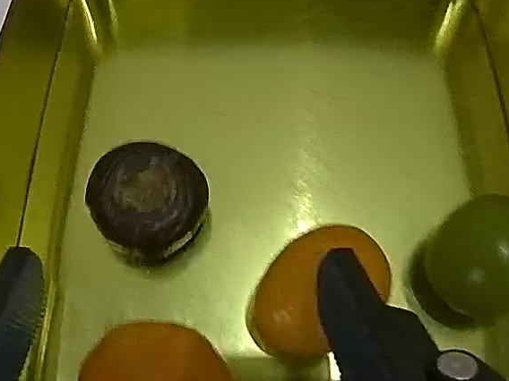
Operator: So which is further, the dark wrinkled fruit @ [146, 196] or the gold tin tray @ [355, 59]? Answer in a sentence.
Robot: Checking the dark wrinkled fruit @ [146, 196] against the gold tin tray @ [355, 59], the farther from the camera turns out to be the gold tin tray.
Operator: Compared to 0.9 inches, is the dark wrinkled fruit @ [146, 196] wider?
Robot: yep
